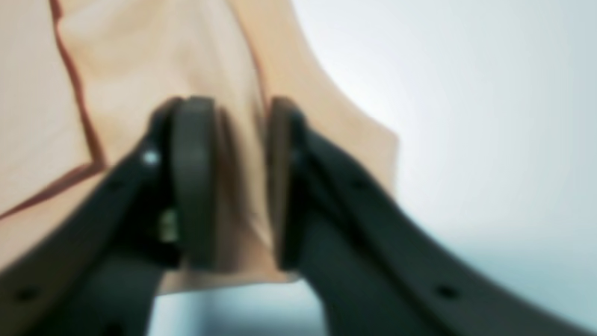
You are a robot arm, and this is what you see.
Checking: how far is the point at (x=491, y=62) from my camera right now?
4.8 inches.
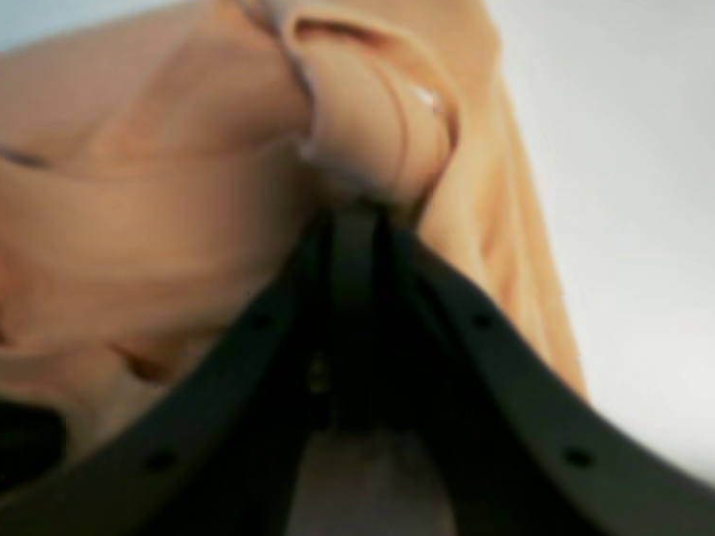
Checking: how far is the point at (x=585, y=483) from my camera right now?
2.1 inches.
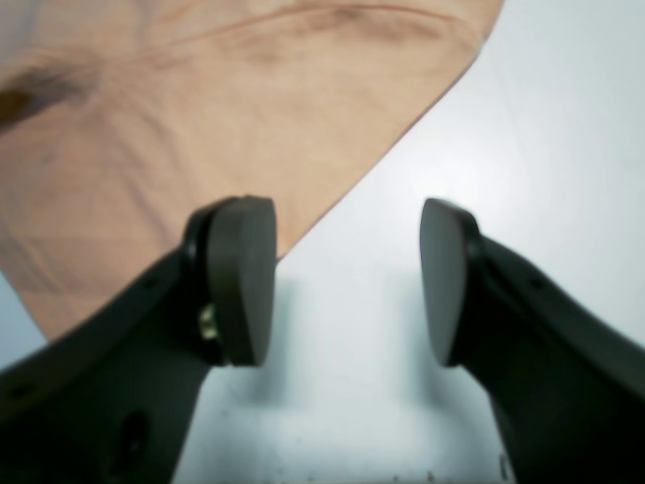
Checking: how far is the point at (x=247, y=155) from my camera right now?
6.4 inches.
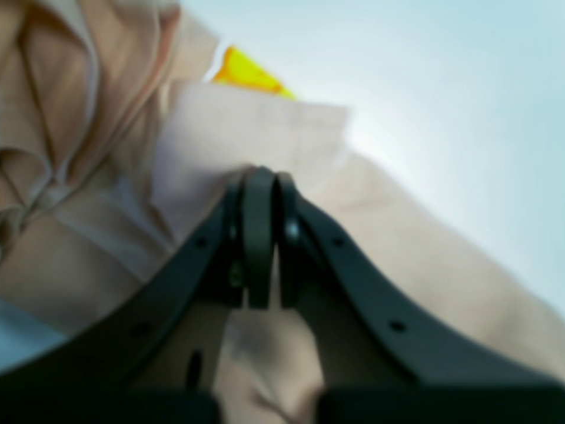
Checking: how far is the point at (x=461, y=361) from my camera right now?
2.0 inches.
